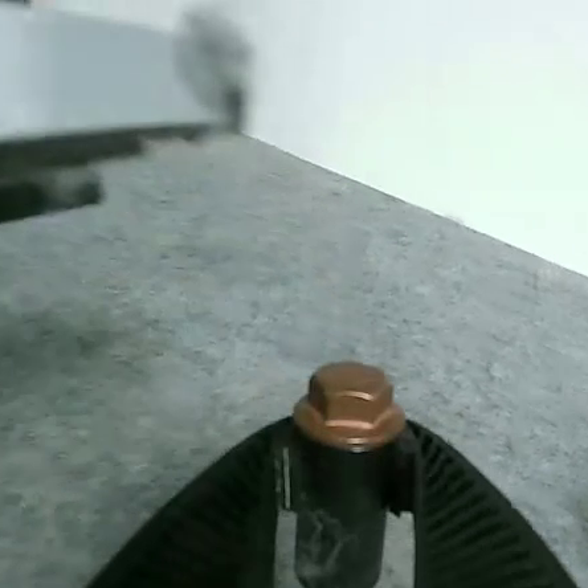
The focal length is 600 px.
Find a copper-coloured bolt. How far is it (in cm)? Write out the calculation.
Location: (351, 403)
Edge pixels: (295, 406), (399, 406)
Size in the image = 399 - 295 = 104 px
Actual size ≈ 2.0 cm
Distance = focal length × actual size / size in the image = 600 × 2.0 / 104 = 11.5 cm
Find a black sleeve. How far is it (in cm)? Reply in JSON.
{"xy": [335, 510], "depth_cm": 11.4}
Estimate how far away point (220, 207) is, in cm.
43.5
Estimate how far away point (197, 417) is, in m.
0.269
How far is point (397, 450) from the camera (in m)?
0.115
